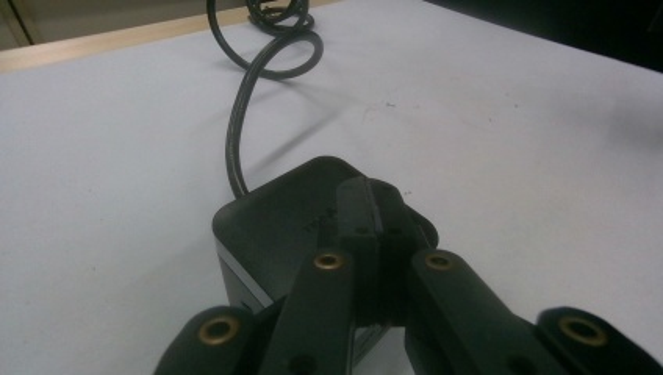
The camera is separated from the surface at (546, 152) by 26.6 cm.
The camera is separated from the surface at (175, 64) by 30.3 cm.
The camera is separated from the surface at (560, 83) by 36.1 cm.
The camera is separated from the surface at (474, 169) by 24.0 cm.
The camera is separated from the surface at (275, 24) by 38.6 cm.
The camera is separated from the surface at (338, 197) by 9.8 cm.
Along the camera's viewing axis, the surface at (388, 88) is 31.2 cm out.
The distance separating the surface at (546, 152) and the surface at (474, 169) is roughly 7.4 cm.
